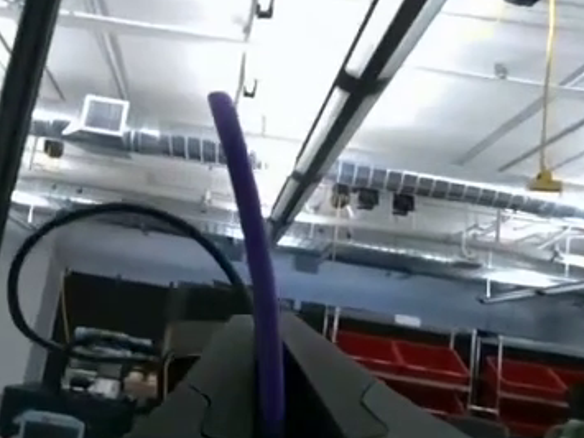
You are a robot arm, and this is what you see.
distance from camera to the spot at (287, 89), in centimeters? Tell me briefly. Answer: Looking through the camera, the spot at (287, 89) is about 386.5 cm away.
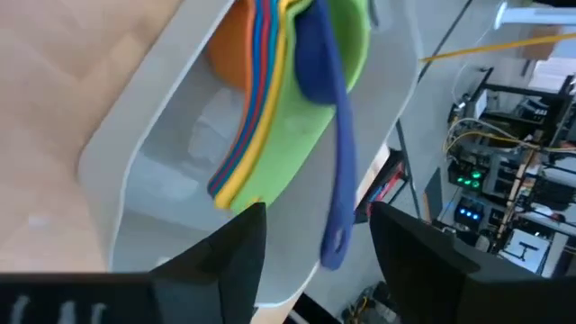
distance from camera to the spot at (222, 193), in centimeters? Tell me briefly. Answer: Looking through the camera, the spot at (222, 193) is about 15.3 cm away.
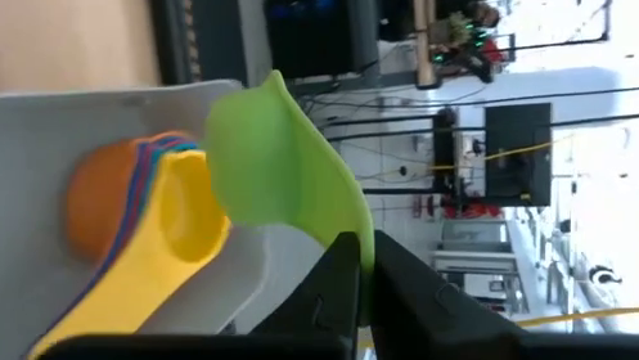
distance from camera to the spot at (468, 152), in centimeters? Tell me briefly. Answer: Looking through the camera, the spot at (468, 152) is about 246.5 cm away.
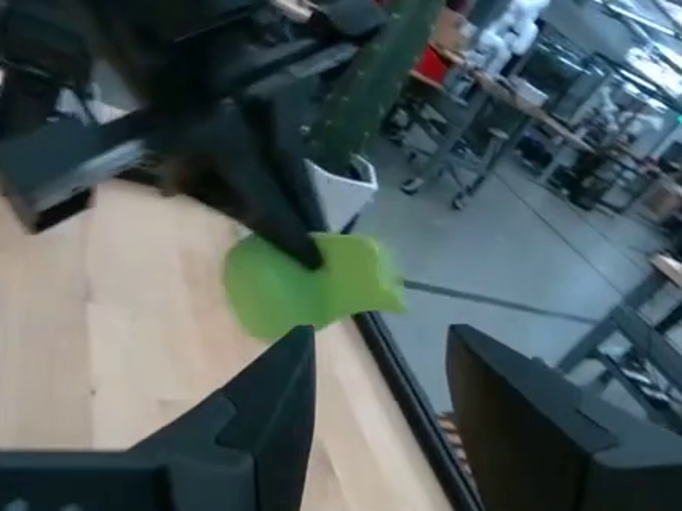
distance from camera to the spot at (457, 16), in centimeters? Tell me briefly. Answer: Looking through the camera, the spot at (457, 16) is about 357.8 cm away.
